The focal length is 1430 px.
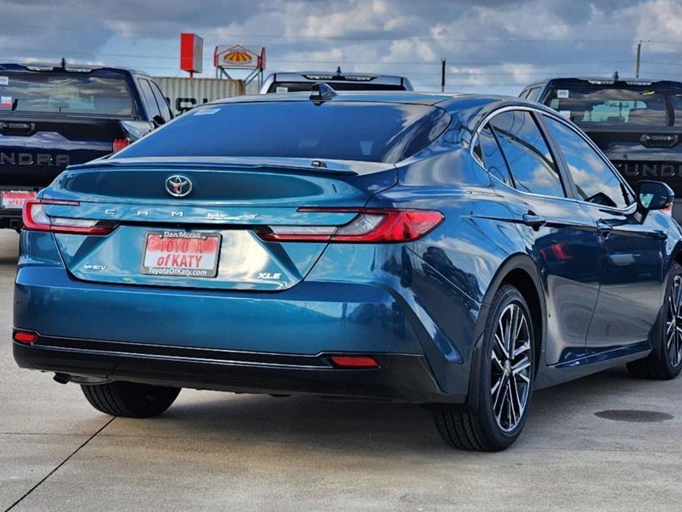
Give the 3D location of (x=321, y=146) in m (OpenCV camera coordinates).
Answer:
(-0.08, -0.47, 6.07)

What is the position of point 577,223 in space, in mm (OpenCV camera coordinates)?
(1154, -157, 6953)

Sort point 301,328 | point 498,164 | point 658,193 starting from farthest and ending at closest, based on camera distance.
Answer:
point 658,193, point 498,164, point 301,328

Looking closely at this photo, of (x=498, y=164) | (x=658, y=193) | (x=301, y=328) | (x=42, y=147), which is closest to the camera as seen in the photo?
(x=301, y=328)

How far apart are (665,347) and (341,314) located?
356 centimetres

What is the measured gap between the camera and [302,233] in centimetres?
534

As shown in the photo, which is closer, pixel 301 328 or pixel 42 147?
pixel 301 328

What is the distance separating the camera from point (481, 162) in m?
6.21

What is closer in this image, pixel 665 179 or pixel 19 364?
pixel 19 364

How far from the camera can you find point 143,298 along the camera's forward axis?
5.52 meters

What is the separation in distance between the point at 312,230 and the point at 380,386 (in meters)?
0.65

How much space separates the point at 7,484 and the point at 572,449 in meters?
2.46

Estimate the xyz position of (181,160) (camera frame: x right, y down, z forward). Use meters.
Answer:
(-0.64, -0.39, 5.76)

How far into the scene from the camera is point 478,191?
595 cm

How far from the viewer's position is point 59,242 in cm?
579

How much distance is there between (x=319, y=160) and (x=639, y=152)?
27.1ft

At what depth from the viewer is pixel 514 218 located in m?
6.16

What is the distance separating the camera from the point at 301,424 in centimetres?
664

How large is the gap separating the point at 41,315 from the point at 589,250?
9.09ft

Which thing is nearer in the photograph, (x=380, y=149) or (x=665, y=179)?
(x=380, y=149)

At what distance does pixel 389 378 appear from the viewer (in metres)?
5.38

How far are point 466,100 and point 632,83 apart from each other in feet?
31.0

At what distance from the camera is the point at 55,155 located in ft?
43.0
